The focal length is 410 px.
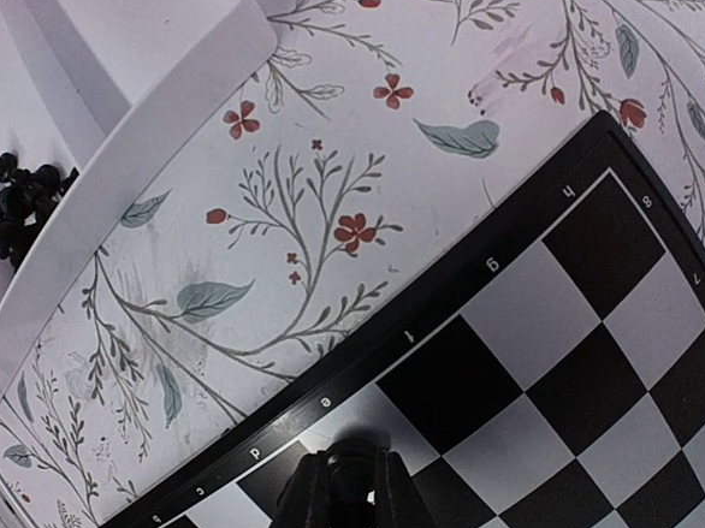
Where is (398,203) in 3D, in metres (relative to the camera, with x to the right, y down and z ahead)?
(0.015, -0.019, 0.131)

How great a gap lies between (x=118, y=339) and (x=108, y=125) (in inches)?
3.53

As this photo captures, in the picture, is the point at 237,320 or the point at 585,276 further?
the point at 237,320

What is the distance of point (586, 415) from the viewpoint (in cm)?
10.7

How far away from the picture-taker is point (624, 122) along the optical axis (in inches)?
4.63

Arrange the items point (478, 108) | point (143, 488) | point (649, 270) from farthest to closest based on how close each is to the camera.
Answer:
point (143, 488) → point (478, 108) → point (649, 270)

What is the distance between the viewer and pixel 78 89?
148mm

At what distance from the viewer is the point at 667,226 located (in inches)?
4.01

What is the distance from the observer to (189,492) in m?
0.128

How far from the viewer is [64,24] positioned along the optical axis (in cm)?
15.0

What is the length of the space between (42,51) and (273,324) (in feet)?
0.602

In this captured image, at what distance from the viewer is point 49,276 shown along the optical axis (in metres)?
0.131

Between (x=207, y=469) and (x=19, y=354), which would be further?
(x=19, y=354)

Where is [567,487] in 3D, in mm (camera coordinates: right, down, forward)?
(70, 73, 108)

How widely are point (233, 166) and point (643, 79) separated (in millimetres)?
155

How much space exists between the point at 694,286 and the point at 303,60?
0.507 ft

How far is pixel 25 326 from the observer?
140mm

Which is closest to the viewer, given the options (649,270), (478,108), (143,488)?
(649,270)

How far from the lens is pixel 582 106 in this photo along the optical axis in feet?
0.393

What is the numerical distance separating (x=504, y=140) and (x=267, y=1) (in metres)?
0.104

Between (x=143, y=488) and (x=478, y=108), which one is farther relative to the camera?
(x=143, y=488)

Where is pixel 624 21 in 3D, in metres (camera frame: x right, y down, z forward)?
(0.106, -0.093, 0.115)
